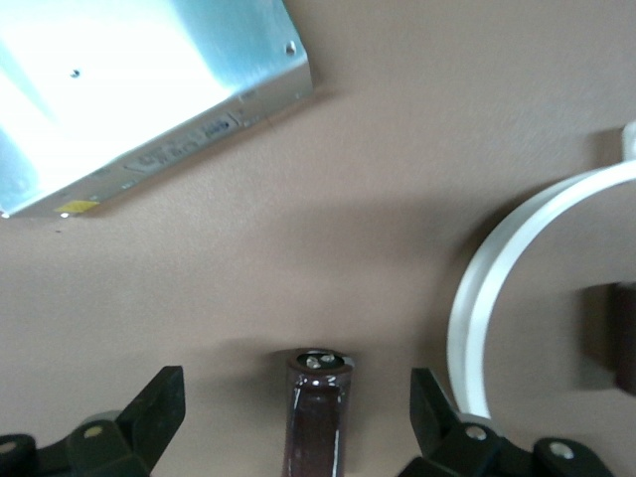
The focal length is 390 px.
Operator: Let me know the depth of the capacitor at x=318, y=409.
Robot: The depth is 16 cm.
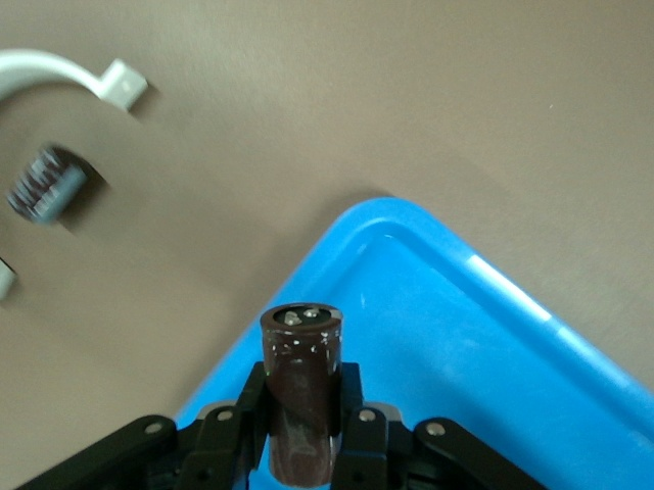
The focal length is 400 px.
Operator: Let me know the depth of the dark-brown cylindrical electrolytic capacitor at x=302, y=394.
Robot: The depth is 13 cm.
